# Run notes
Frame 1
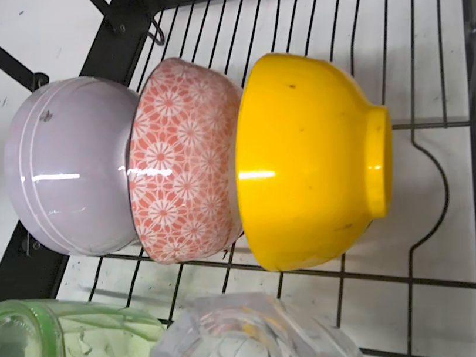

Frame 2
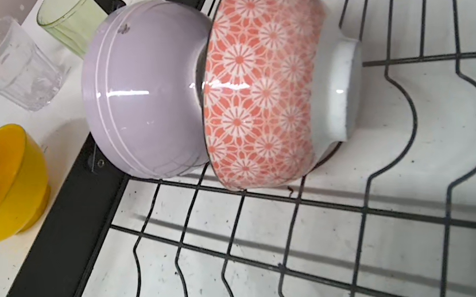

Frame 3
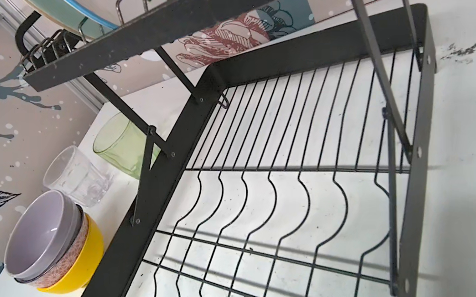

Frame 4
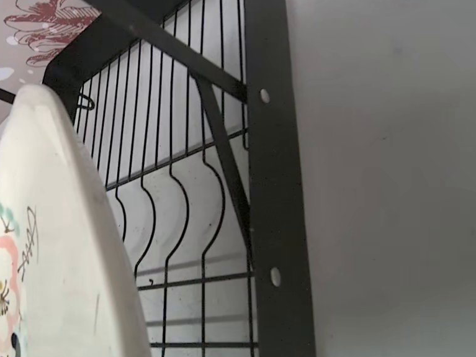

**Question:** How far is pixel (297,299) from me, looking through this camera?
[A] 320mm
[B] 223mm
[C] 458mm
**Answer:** [B]

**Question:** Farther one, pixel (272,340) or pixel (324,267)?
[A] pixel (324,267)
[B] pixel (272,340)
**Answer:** [A]

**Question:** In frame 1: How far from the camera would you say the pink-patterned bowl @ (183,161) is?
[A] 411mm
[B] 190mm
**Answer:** [B]

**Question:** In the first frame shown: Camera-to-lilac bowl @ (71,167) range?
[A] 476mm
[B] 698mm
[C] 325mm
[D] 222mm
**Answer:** [D]

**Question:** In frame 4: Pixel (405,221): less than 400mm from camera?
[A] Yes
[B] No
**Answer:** [A]

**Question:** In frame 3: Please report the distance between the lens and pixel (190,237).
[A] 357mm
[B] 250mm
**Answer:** [A]

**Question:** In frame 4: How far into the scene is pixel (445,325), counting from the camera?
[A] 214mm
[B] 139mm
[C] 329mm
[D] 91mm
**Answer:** [A]

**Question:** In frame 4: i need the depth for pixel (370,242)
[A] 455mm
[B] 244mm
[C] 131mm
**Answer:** [B]

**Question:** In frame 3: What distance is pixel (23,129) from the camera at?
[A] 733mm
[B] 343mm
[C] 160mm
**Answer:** [A]

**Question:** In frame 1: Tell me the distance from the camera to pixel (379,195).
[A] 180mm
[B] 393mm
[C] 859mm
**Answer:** [A]

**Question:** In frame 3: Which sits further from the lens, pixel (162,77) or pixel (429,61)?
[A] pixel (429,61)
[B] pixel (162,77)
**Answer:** [B]

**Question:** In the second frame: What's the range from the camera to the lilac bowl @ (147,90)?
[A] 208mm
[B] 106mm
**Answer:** [A]

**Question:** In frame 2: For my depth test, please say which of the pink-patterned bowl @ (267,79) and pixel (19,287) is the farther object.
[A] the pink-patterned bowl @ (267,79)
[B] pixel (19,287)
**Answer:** [B]

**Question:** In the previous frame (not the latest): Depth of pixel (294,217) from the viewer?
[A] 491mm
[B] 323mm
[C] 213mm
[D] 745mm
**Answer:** [B]

